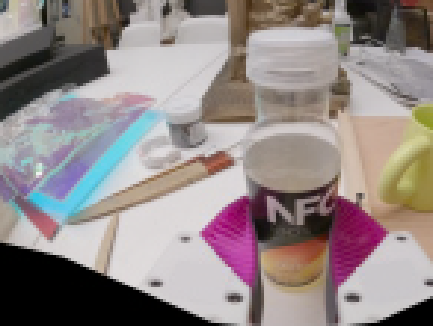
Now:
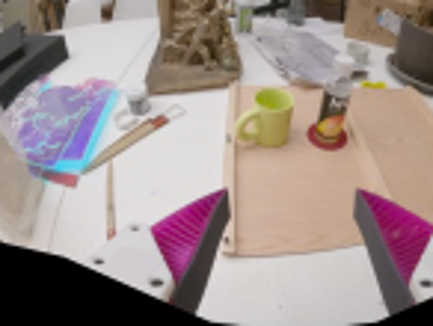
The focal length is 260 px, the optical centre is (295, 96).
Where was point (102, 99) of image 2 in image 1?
[129, 118]
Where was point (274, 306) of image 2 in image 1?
out of view
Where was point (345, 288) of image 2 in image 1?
out of view
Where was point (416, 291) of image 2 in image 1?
on the gripper
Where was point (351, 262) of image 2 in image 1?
out of view
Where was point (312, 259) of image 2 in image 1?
out of view
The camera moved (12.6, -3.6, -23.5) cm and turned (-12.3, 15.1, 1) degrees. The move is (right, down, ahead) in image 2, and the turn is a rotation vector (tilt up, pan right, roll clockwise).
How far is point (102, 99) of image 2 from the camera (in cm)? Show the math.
Match in image 1: (129, 118)
Lens distortion: too large to triangulate
Depth: about 50.9 cm
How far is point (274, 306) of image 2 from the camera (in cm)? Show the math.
Match in image 1: out of view, so can't triangulate
Depth: about 25.8 cm
